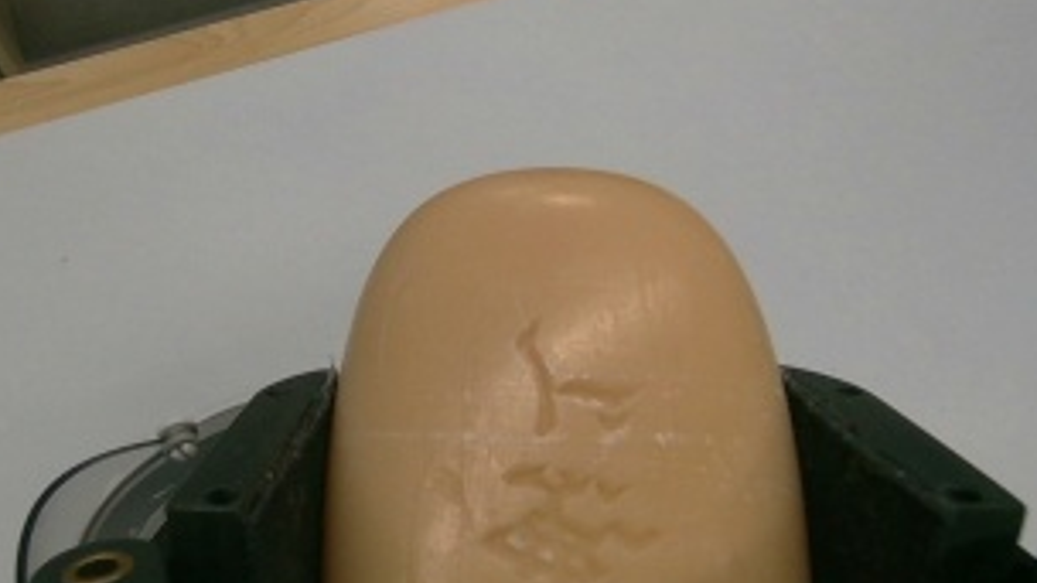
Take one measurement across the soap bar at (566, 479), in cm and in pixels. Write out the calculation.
Real size ≈ 5.0 cm
Opposite edges: (329, 479), (796, 479)
Size in the image = 796 − 329 = 467 px
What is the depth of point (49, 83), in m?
0.382
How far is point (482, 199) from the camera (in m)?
0.090
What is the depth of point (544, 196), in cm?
8.9
